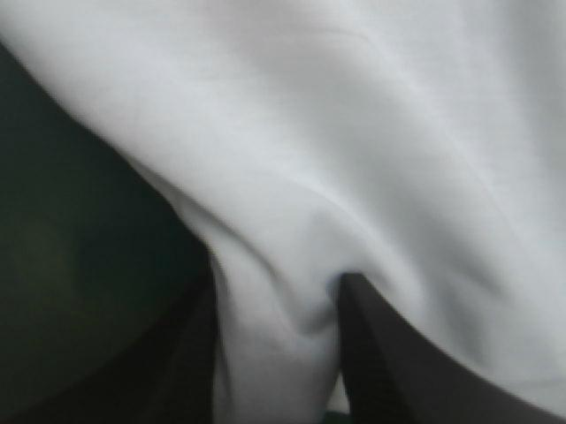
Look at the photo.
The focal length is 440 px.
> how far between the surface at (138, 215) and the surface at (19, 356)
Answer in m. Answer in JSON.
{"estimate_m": 0.051}
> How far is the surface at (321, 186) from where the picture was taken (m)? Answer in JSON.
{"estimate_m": 0.120}
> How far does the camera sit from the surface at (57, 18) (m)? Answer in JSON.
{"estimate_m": 0.102}
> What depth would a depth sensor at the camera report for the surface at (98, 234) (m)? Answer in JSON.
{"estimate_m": 0.116}
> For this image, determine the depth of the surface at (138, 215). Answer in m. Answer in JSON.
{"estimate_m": 0.116}
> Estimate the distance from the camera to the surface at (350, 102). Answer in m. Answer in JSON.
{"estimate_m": 0.116}
